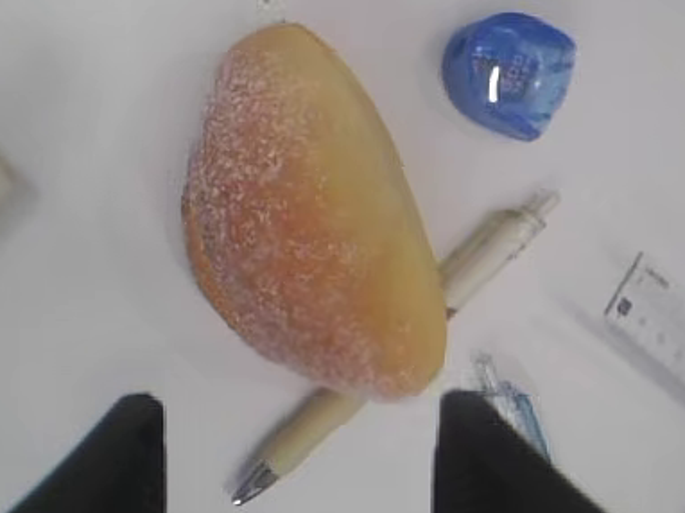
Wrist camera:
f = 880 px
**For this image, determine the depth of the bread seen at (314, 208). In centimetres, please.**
The depth is 22.0 centimetres.

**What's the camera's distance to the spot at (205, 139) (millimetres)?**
Looks like 229 millimetres.

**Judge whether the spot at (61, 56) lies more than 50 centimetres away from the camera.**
no

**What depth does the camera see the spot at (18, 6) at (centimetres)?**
The depth is 25.2 centimetres.

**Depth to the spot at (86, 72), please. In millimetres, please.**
Estimated at 259 millimetres.

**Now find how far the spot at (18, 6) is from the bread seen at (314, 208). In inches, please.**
Roughly 4.4 inches.

